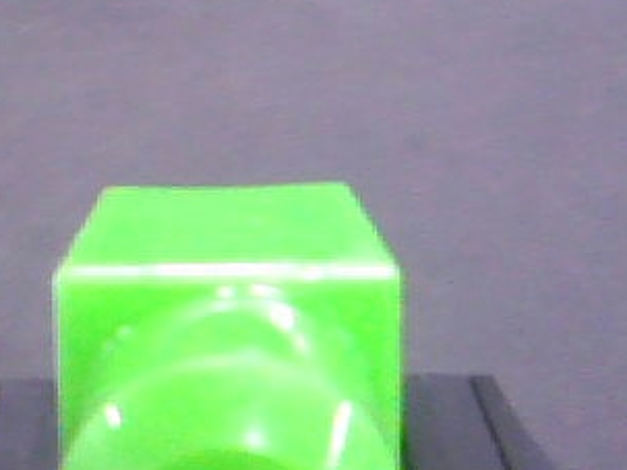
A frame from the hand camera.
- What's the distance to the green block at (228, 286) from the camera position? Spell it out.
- Ten centimetres
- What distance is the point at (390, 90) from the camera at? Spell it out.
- Sixty-one centimetres
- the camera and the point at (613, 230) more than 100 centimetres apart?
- Nope
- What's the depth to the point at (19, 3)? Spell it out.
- Sixty-four centimetres
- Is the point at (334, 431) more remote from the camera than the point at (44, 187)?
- Nope
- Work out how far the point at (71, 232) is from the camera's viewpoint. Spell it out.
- Fifty-three centimetres
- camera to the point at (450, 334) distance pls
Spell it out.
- Fifty centimetres
